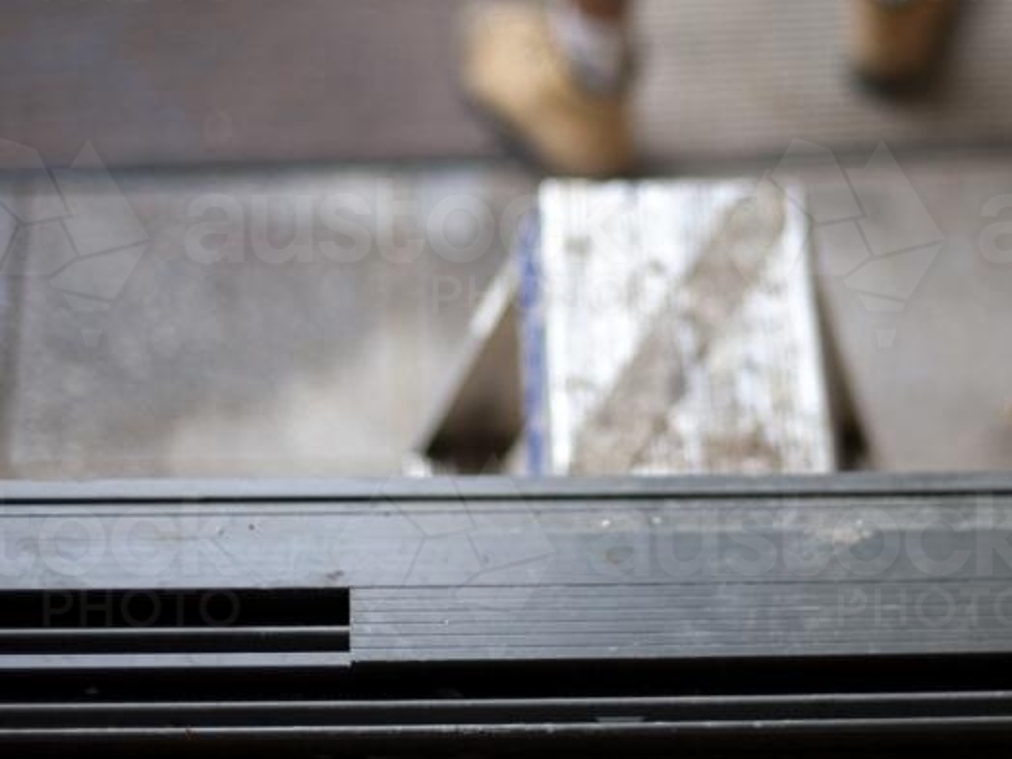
the tan work boot near [541, 91] width, estimated: 11cm
